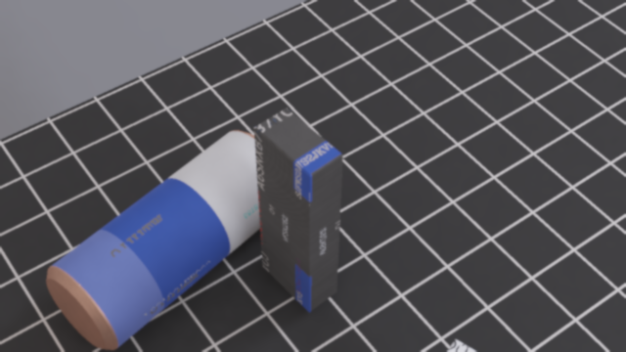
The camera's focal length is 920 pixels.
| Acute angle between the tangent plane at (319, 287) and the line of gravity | 0 degrees |
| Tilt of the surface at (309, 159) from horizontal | 0 degrees |
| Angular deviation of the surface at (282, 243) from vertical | 0 degrees |
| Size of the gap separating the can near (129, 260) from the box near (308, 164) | 0.9 centimetres |
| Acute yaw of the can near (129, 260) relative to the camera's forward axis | 42 degrees |
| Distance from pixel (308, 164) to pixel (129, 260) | 10.9 centimetres |
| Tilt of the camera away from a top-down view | 40 degrees |
